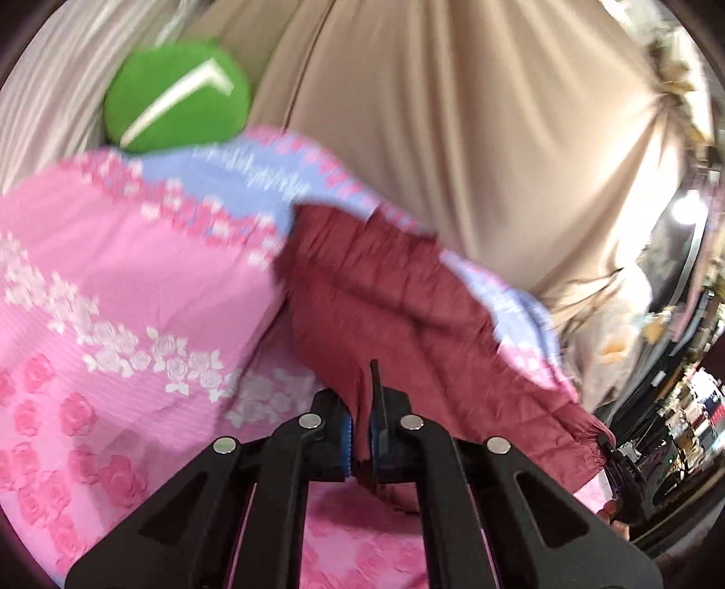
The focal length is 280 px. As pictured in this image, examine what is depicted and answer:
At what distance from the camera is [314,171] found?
0.594m

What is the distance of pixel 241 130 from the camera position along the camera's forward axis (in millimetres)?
536

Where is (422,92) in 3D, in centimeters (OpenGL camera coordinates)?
(13.7, 44.6, -48.8)

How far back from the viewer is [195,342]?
22.5 centimetres

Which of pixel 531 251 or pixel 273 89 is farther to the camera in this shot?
pixel 531 251

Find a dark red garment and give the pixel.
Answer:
(385, 308)

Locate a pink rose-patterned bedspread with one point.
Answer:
(113,271)

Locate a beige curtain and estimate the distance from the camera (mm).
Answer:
(431, 113), 518 mm

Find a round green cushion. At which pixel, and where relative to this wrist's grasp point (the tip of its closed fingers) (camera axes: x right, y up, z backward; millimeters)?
(177, 94), offset (-367, 436, -228)

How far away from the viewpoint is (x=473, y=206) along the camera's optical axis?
0.668m

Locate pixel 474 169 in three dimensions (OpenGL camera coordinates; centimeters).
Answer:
(27.9, 30.6, -59.2)

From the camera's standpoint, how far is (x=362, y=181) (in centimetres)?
67.9

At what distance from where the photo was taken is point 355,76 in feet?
1.588

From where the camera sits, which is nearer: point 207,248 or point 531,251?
point 207,248

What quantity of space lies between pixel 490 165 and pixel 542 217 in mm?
232

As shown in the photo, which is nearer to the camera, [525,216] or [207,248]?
[207,248]

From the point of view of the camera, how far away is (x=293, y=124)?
57.7cm

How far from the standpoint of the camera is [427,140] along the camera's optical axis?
56.7cm

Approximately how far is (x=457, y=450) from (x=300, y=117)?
2.319ft

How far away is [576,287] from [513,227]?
33.5 cm

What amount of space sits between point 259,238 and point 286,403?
276 mm
